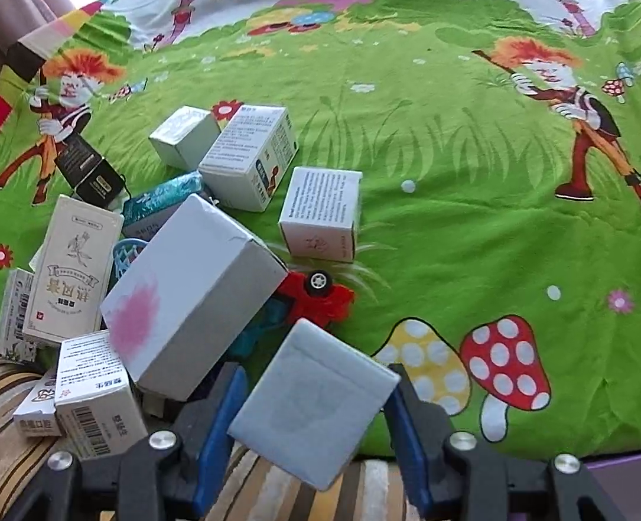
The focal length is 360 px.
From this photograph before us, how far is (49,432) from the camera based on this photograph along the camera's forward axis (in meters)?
0.138

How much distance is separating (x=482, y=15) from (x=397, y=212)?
1.173 ft

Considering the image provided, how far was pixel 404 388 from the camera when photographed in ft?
0.323

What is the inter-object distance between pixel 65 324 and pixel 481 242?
0.265 metres

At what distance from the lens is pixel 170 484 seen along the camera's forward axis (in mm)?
64

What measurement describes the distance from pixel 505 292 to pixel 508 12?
0.414 metres

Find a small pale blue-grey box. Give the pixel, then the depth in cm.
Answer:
(315,411), 9.2 cm

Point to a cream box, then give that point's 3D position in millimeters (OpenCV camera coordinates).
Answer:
(73, 275), at (-155, 8, 191)

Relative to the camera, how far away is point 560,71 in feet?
0.979

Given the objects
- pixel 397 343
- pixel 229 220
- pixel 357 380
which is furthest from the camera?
pixel 397 343

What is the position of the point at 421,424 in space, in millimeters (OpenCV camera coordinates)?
(27, 42, 85)

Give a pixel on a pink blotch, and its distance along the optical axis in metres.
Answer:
(136, 320), 0.162 metres

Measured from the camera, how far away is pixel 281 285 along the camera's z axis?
7.36 inches

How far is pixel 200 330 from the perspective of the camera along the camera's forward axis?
0.512 ft

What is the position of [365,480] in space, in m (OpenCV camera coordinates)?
(0.022, 0.103, 0.147)

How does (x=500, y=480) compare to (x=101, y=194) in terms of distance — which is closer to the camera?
(x=500, y=480)

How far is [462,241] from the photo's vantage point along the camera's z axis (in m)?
0.219

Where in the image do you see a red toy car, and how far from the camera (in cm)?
(318, 296), 18.3 cm

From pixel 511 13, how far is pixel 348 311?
46.6 cm

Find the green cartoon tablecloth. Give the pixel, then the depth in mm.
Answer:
(457,175), 243 mm

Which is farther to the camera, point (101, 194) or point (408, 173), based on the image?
point (101, 194)

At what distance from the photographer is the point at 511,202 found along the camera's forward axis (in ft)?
0.745
